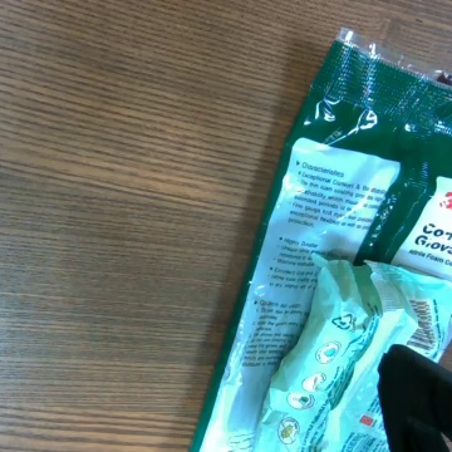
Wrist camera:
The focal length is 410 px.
**In the gripper's frame, what is the left/right and up/down move toward the package located at [414, 165]?**
right: 11.4 cm; up: 1.6 cm

**Say whether the barcode located at [423, 338] is less than 9 cm from the pincer tips. Return a boolean.**
false

**How far away along the pointing direction is the package located at [414, 165] from the gripper fingertips?**
10.8 cm

